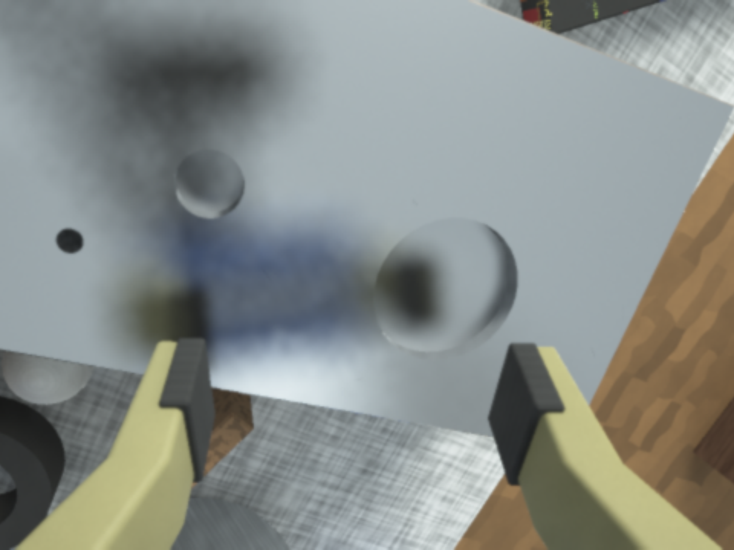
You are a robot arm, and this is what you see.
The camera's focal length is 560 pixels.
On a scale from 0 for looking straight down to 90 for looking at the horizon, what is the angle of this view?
24°
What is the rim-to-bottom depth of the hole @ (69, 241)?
11 mm
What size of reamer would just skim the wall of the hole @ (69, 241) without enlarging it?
6 mm
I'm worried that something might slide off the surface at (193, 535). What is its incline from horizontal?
90°
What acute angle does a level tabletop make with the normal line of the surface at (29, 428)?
0°
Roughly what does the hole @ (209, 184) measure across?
16 mm
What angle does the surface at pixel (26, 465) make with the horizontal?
0°
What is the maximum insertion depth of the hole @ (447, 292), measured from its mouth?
5 mm
